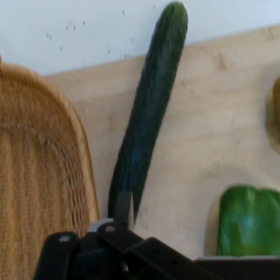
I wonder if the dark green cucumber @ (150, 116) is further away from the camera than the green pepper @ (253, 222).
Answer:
Yes.
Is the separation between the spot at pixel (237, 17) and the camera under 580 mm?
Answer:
Yes.
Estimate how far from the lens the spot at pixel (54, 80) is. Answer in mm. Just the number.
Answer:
464
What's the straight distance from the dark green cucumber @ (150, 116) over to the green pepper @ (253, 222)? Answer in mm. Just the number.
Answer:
151
